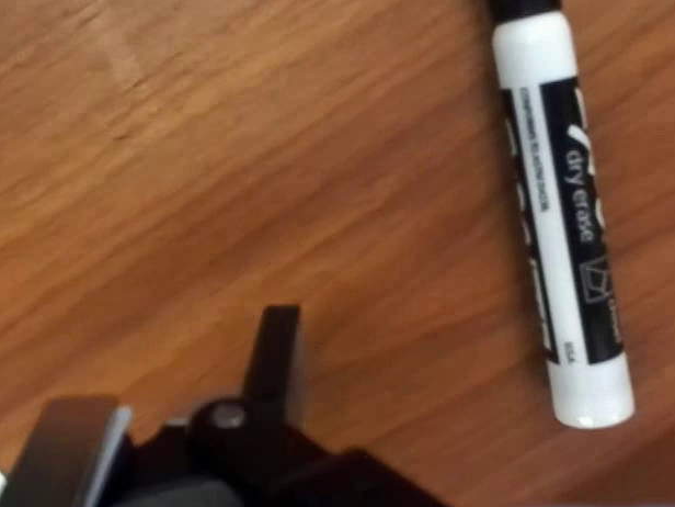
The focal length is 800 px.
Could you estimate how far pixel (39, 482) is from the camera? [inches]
4.0 inches or so.
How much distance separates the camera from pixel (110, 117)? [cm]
It's about 19.5 centimetres away.
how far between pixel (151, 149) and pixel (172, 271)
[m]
Best guess: 0.030 metres.
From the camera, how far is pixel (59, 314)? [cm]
Estimated at 20.6 centimetres.
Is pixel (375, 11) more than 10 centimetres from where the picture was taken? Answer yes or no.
yes
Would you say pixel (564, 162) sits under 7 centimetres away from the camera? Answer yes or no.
no
